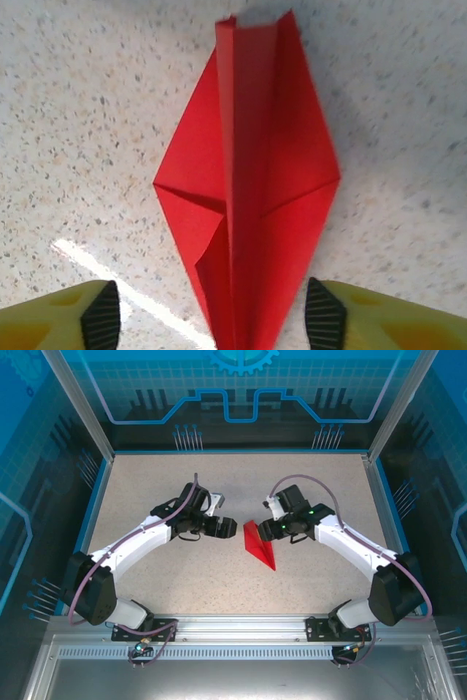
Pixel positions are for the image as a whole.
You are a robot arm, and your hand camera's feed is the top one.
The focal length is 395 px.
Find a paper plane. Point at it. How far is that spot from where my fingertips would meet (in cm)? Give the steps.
Where the fingertips would meet: at (213, 299), depth ≈ 9.3 cm
Paper plane: at (251, 201), depth ≈ 19.1 cm
Forward = object depth - fingertip depth = 19.1 - 9.3 = 9.8 cm
Right of the fingertips ≈ 2.0 cm
Down from the fingertips ≈ -1.1 cm
Total distance = √(forward² + right² + down²) = √(9.8² + 2.0² + (-1.1)²) = 10.1 cm
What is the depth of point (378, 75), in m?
0.204
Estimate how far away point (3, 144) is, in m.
0.261
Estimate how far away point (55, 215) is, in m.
0.248
